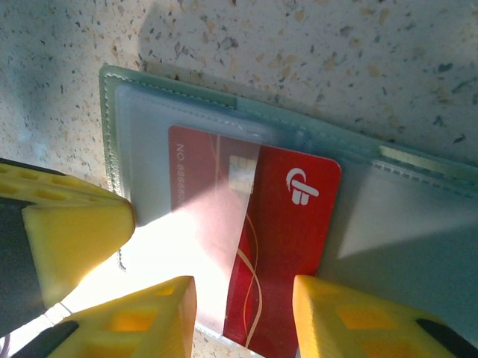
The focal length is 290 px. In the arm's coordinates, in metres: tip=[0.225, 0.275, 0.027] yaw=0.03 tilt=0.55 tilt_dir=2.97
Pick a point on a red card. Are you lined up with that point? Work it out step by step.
Red card: at (291, 224)
Where the gripper would land: (255, 277)
Gap right in the picture ≈ 0.012 m
Gap up in the picture ≈ 0.024 m
Picture right, in the arm's axes = (cos(yaw), sin(yaw)) = (cos(0.03), sin(0.03)) = (1.000, 0.030)
Picture up, in the arm's axes = (-sin(yaw), cos(yaw)) = (-0.030, 1.000)
Move = gap right × picture right + gap up × picture up = 0.012 × (1.000, 0.030) + 0.024 × (-0.030, 1.000) = (0.011, 0.024) m
Goal = tip + move = (0.225, 0.275) + (0.011, 0.024) = (0.236, 0.299) m
Distance to move = √(0.011² + 0.024²) = 0.026 m
Lined up (within 0.02 m)? 0.026 ≥ 0.02, so no
